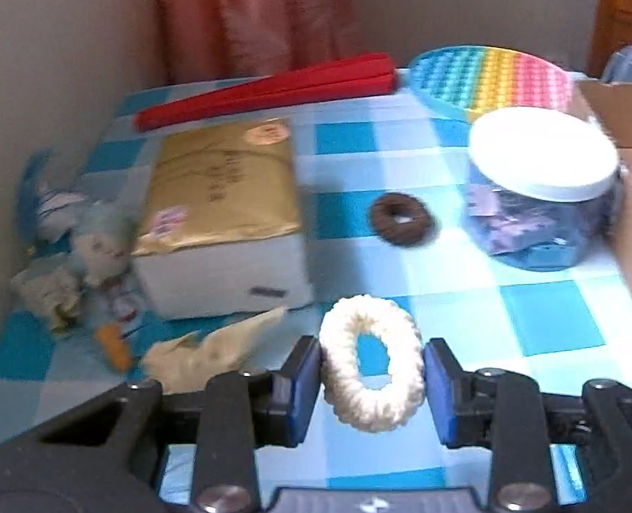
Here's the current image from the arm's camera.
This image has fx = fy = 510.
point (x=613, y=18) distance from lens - 95.0 cm.
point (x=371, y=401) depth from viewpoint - 13.8 cm.
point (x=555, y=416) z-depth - 8.9 cm.
